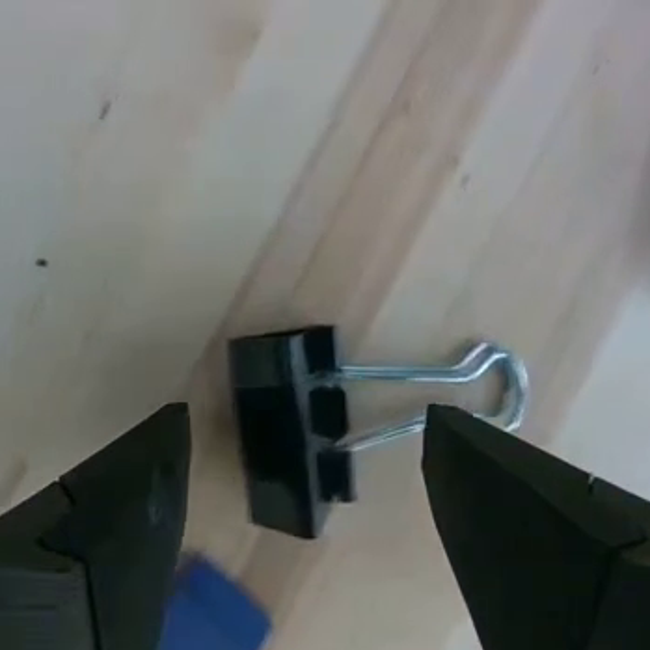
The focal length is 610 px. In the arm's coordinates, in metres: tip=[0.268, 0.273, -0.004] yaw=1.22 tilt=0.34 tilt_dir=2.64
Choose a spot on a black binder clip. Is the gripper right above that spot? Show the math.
Black binder clip: at (298, 449)
Spot straight below the gripper: (319, 432)
Gap right in the picture ≈ -0.005 m
Gap up in the picture ≈ -0.002 m
Picture right, in the arm's axes = (cos(yaw), sin(yaw)) = (cos(1.22), sin(1.22)) = (0.344, 0.939)
Picture up, in the arm's axes = (-sin(yaw), cos(yaw)) = (-0.939, 0.344)
Move = gap right × picture right + gap up × picture up = -0.005 × (0.344, 0.939) + (-0.002) × (-0.939, 0.344) = (0.000, -0.005) m
Target = tip + move = (0.268, 0.273) + (0.000, -0.005) = (0.268, 0.268) m
Distance to move = √(0.000² + (-0.005)²) = 0.005 m
Lined up (within 0.02 m)? 0.005 < 0.02, so yes
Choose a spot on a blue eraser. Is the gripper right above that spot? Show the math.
Blue eraser: at (216, 626)
Spot straight below the gripper: (319, 432)
Gap right in the picture ≈ -0.019 m
Gap up in the picture ≈ -0.033 m
Picture right, in the arm's axes = (cos(yaw), sin(yaw)) = (cos(1.22), sin(1.22)) = (0.344, 0.939)
Picture up, in the arm's axes = (-sin(yaw), cos(yaw)) = (-0.939, 0.344)
Move = gap right × picture right + gap up × picture up = -0.019 × (0.344, 0.939) + (-0.033) × (-0.939, 0.344) = (0.024, -0.029) m
Target = tip + move = (0.268, 0.273) + (0.024, -0.029) = (0.292, 0.244) m
Distance to move = √(0.024² + (-0.029)²) = 0.038 m
Lined up (within 0.02 m)? 0.038 ≥ 0.02, so no
